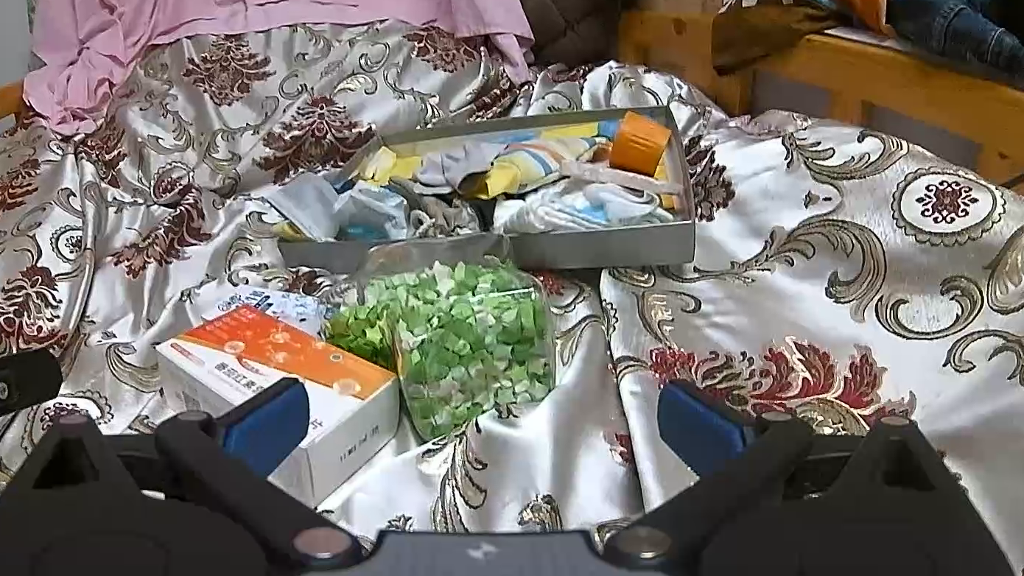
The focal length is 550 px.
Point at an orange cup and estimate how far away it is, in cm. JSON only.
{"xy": [639, 142], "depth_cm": 40.8}
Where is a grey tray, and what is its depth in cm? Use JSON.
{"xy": [625, 247], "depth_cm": 38.5}
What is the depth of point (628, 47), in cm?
84.6
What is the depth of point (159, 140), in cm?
62.8
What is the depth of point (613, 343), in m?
0.328
